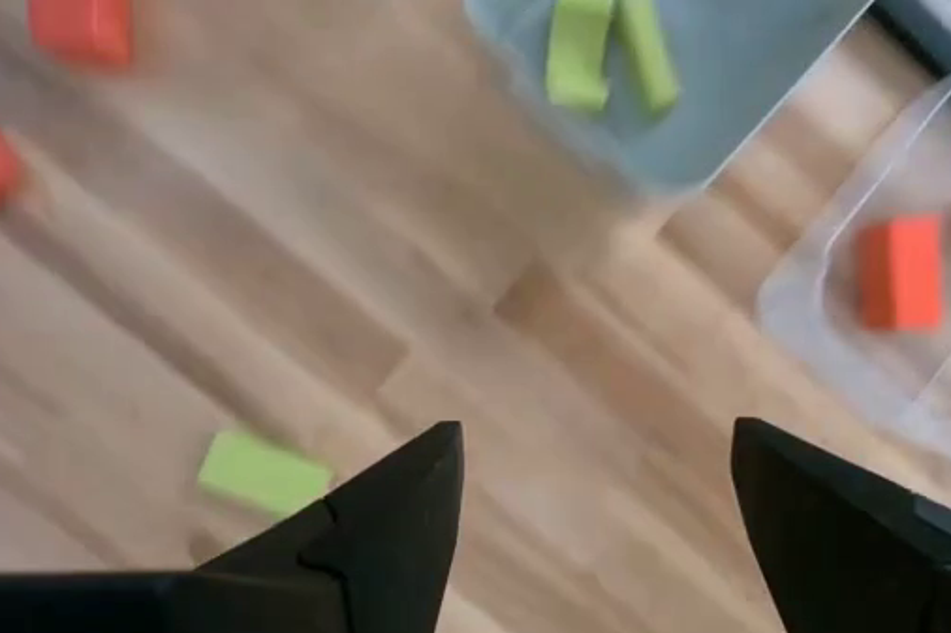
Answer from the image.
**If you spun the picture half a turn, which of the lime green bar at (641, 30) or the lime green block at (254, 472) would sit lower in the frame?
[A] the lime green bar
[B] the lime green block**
A

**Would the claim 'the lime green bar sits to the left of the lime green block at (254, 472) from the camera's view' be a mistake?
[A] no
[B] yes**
B

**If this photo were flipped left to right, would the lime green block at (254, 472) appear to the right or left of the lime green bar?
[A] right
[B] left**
A

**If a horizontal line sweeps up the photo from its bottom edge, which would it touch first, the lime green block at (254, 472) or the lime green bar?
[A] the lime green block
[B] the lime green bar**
A

